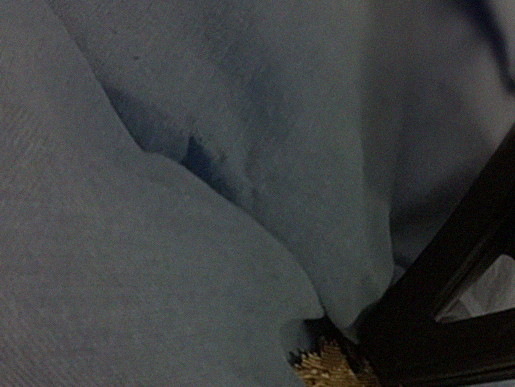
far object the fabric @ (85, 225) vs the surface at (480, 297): the surface at (480, 297)
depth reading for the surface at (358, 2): 5.4 in
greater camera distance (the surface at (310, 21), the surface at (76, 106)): the surface at (310, 21)
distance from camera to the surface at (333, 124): 4.5 in
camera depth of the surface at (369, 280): 4.6 in
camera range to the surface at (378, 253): 4.8 in
